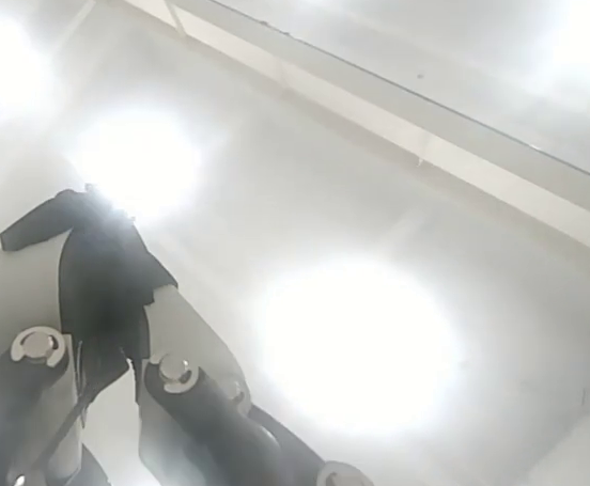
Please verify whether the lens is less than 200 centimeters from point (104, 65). No.
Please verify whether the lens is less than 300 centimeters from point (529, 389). No.
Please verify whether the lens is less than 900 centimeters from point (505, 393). Yes.
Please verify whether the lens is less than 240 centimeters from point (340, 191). No.
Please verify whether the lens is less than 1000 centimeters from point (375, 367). Yes.
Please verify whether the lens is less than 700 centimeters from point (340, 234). Yes.
